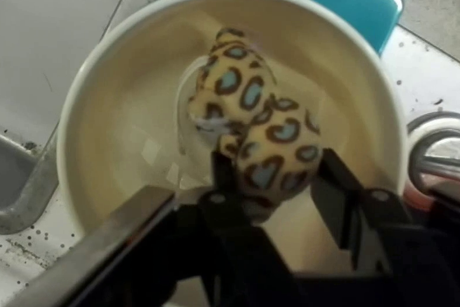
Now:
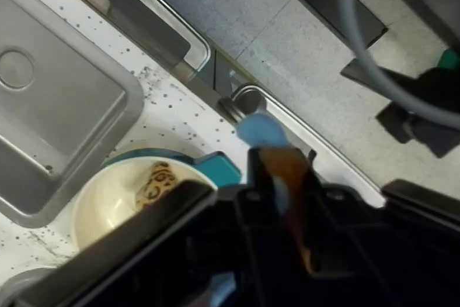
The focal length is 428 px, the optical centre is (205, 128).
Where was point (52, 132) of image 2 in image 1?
[25, 86]
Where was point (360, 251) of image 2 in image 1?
on the gripper
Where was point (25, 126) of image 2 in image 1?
out of view
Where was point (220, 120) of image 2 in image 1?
out of view
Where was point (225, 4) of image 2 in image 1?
out of view
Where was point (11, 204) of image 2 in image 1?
out of view
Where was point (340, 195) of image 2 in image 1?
on the gripper
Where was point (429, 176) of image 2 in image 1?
out of view
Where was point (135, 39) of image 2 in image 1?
out of view
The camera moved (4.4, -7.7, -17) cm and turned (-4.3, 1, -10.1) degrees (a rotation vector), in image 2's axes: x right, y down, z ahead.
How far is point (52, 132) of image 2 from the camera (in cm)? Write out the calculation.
Same point in image 1: (25, 86)
Lens distortion: small
Corrected for the turn = (25, 86) rotated by (4.3, -1, 10.1) degrees = (27, 21)
Disparity in y = 21 - 132 = -111 px
Pixels from centre = 21 - 128 = -107 px
Depth = (focal length * move down - pixels from centre * move ahead) / disparity = (428 * (-7.7) - (-107) * (-17)) / (-111) = (-3295.6 - 1819) / (-111) = -5114.6 / (-111) = 46.1 cm
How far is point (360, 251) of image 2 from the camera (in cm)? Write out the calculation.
Same point in image 1: it moves with the camera, so can't triangulate
Estimated depth ~ 9.5 cm
